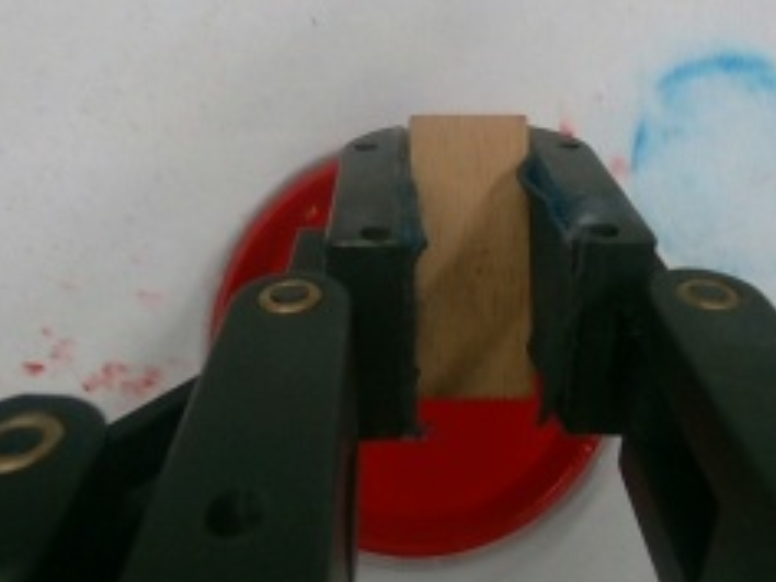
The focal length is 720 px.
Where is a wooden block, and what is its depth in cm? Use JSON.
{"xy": [468, 149], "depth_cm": 9.9}
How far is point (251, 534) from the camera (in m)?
0.050
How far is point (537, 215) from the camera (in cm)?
9.5
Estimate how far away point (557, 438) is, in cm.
12.8
